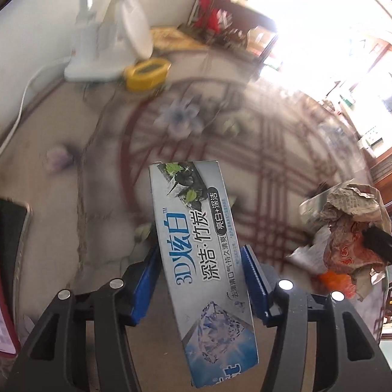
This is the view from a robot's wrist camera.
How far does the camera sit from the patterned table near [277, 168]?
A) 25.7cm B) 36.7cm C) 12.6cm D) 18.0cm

A

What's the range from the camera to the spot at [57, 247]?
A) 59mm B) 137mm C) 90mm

B

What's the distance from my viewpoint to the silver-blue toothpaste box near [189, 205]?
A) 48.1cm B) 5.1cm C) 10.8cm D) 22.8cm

C

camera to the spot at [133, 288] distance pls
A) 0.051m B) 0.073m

B

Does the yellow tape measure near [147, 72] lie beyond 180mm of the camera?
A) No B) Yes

B

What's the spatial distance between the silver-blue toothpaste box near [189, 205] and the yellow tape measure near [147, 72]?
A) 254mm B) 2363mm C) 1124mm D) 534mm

A

